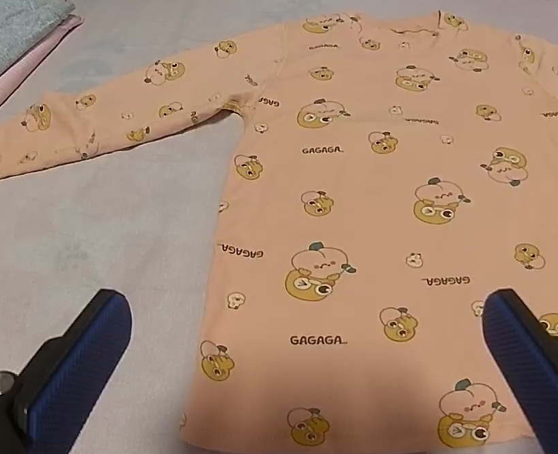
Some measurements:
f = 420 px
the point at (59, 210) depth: 300 mm
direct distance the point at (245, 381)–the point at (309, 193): 137 mm
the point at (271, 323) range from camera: 243 mm
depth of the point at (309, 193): 294 mm
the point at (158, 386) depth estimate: 224 mm
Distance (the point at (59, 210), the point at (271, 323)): 192 mm
